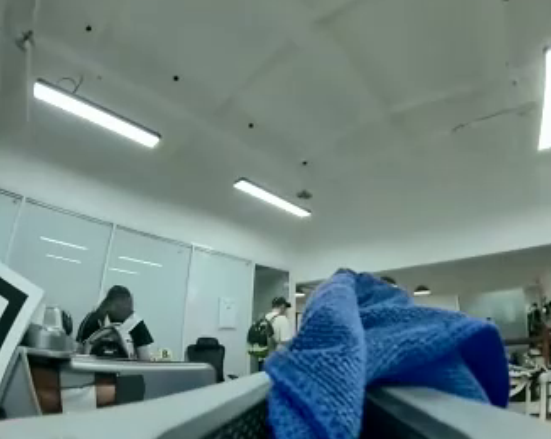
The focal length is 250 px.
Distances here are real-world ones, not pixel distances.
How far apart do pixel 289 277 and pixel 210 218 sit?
1926mm

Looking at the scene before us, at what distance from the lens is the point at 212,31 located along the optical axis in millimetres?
2152

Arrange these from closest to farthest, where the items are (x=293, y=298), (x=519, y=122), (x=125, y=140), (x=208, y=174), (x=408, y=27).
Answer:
(x=408, y=27) → (x=519, y=122) → (x=125, y=140) → (x=208, y=174) → (x=293, y=298)

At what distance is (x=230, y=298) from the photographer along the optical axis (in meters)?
3.745

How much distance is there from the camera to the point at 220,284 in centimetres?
370.0

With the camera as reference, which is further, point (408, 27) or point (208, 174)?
point (208, 174)

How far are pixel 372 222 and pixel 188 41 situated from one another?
357.7 cm

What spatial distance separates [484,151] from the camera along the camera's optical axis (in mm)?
2831

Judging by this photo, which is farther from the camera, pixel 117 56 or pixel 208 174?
pixel 208 174

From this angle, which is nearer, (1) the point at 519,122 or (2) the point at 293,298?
(1) the point at 519,122

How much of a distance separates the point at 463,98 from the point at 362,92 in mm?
1164

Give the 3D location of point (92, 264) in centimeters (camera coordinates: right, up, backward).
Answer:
(-210.6, -46.2, -264.9)

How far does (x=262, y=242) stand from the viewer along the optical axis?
4.494 m

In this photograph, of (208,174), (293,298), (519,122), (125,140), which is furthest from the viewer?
(293,298)

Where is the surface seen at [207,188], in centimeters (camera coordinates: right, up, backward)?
(-106.6, 48.9, -398.4)

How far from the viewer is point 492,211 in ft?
8.878

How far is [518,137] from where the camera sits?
2.407 metres

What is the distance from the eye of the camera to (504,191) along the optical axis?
2.638 m

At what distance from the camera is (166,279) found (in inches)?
125.79

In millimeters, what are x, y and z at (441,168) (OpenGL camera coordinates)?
(2526, 854, -3373)

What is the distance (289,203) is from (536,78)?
3232 millimetres

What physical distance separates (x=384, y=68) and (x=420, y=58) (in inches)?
14.45

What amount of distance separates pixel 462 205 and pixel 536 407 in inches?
114.22
